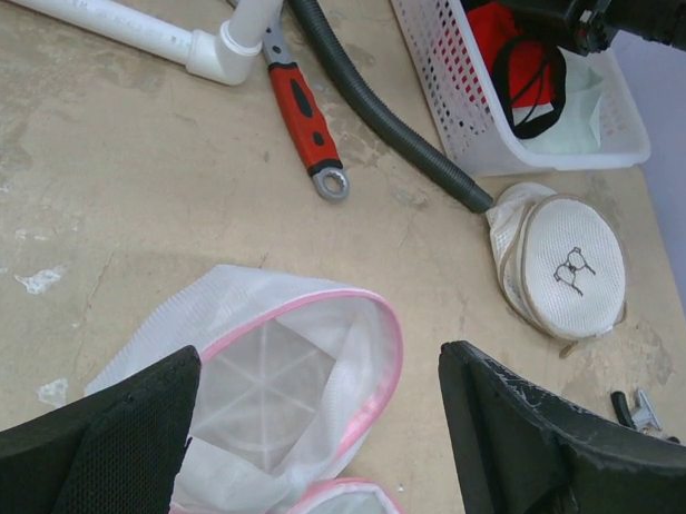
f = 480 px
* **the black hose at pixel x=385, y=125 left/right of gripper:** right
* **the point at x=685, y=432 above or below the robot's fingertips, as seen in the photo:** below
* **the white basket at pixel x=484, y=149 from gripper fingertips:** 36.3cm
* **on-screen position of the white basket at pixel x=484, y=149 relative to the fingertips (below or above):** above
